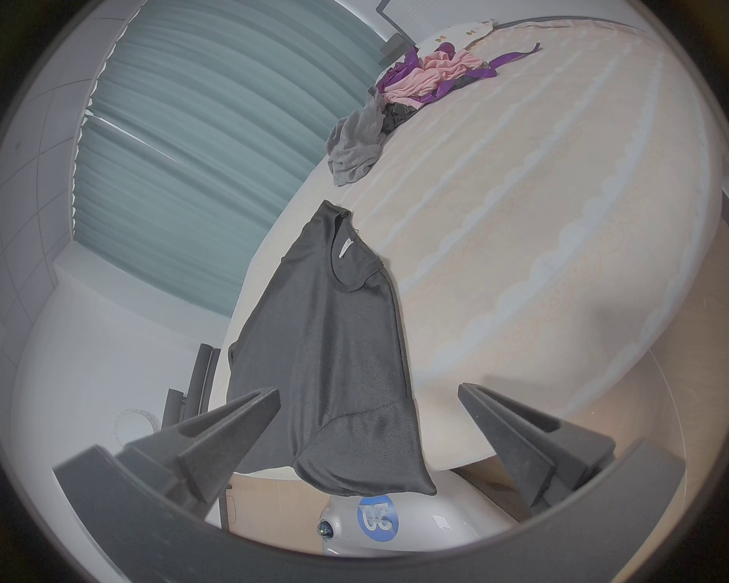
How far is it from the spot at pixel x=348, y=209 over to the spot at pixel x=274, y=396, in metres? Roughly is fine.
0.34 meters
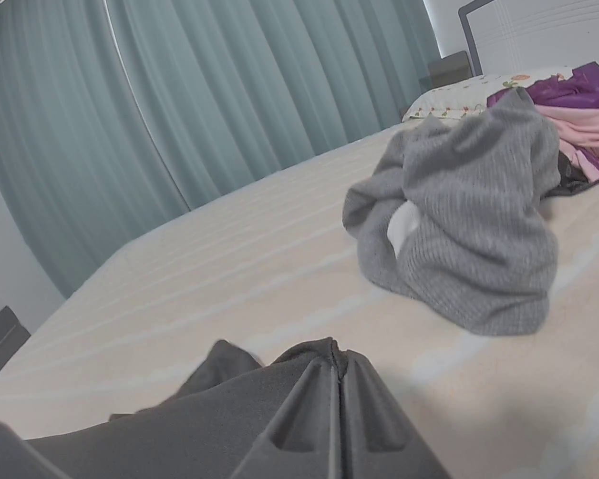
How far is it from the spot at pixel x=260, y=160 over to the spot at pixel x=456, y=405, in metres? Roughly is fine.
1.35 meters
